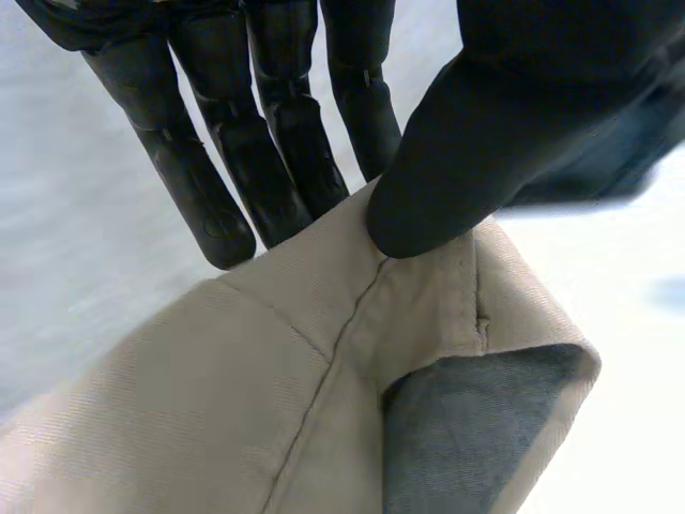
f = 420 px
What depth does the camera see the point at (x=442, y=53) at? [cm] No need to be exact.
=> Somewhere near 95 centimetres.
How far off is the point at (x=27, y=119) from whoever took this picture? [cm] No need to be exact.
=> Close to 48 centimetres.
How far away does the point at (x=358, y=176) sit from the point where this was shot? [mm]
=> Looks like 799 millimetres.
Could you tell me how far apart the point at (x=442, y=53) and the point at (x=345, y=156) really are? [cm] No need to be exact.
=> roughly 40 centimetres
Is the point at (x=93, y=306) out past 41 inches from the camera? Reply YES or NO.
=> NO.
